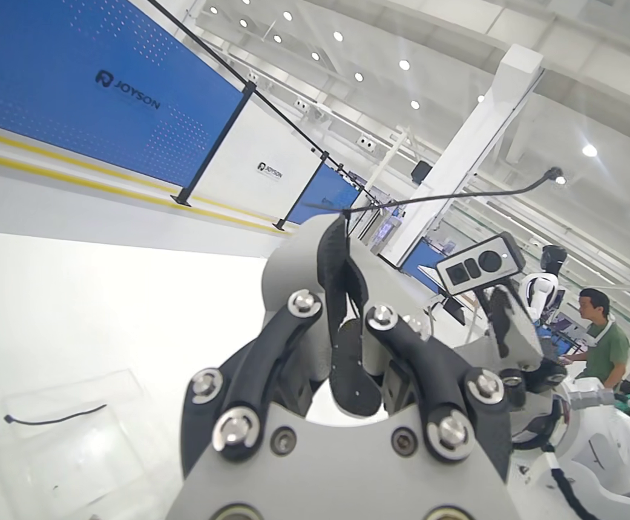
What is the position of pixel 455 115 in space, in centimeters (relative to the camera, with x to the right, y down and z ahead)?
(269.9, -278.7, 512.4)

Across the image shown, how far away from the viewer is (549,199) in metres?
5.075

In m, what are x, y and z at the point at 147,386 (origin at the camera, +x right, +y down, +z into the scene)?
(-0.178, 0.134, 0.328)

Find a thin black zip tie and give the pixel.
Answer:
(454,194)

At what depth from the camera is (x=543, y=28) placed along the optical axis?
300.9 centimetres

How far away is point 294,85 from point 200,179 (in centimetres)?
477.4

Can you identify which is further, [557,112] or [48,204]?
[557,112]

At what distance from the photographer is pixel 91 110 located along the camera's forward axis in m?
1.713

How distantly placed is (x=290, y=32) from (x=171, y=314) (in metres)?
7.035

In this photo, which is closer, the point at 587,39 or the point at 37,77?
the point at 37,77

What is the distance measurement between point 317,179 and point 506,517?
3775 mm

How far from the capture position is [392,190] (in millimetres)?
6097

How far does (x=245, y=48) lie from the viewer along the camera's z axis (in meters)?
6.142

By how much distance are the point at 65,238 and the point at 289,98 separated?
592.5 centimetres

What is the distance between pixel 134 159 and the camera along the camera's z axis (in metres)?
2.093

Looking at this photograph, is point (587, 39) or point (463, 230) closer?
point (587, 39)

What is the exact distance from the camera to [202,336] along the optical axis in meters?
0.443

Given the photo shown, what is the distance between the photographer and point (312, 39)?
547.6 cm
